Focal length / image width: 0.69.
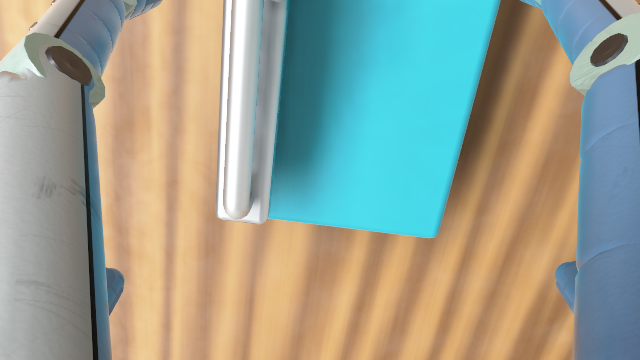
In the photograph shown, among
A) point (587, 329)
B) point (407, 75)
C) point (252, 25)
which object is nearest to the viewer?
point (587, 329)

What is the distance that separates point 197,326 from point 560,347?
39.6cm

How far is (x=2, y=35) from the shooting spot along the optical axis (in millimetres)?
369

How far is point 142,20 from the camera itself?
0.362 meters

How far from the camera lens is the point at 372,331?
1.583ft

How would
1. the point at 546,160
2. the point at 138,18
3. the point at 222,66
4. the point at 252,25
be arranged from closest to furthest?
the point at 252,25
the point at 222,66
the point at 138,18
the point at 546,160

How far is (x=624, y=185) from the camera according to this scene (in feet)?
0.166

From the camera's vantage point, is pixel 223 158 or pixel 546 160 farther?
pixel 546 160

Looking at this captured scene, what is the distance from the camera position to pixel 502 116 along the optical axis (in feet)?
1.268

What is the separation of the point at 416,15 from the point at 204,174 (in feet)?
0.771

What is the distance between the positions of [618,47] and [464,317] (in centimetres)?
45.3

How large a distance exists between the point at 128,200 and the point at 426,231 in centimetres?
27.8

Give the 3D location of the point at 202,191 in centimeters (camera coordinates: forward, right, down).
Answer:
(42.1, -11.1, 1.1)

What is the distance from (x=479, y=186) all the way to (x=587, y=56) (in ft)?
1.176

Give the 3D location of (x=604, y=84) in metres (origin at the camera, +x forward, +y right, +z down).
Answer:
(0.063, 0.040, -0.013)

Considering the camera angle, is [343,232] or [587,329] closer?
[587,329]

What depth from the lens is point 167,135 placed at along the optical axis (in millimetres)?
400

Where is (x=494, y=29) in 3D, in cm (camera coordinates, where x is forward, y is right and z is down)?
(35.9, 14.0, -12.1)

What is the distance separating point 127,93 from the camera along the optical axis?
386 millimetres

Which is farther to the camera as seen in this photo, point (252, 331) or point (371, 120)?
point (252, 331)

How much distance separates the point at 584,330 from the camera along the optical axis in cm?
4.5

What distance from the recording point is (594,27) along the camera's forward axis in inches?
2.93

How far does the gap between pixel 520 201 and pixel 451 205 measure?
0.064 metres
